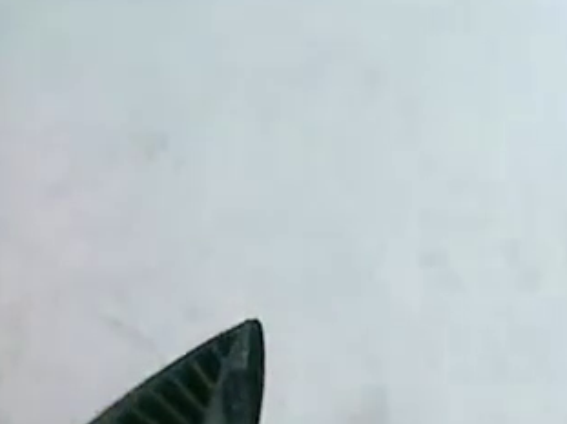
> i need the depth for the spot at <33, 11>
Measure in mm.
The depth is 337 mm.
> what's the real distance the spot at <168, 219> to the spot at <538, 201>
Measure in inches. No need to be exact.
Roughly 4 in.
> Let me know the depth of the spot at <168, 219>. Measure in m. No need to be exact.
It's about 0.25 m away.
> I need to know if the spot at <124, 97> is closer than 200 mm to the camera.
no
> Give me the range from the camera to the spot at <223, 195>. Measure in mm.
It's roughly 258 mm from the lens.
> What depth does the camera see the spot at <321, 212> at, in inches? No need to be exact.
About 10 in.
